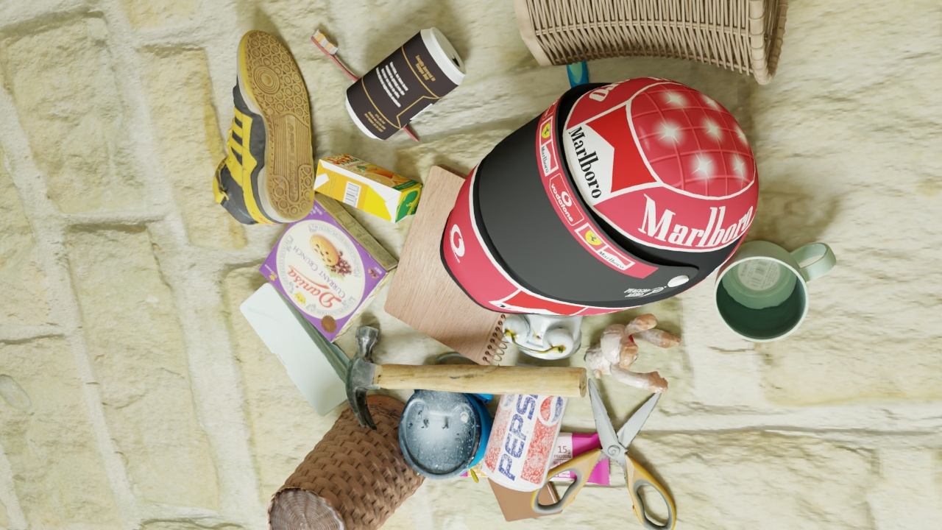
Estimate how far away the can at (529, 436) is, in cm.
81.1
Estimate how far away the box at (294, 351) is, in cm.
94.5
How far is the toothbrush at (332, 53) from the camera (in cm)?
81.7
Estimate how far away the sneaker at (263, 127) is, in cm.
85.6
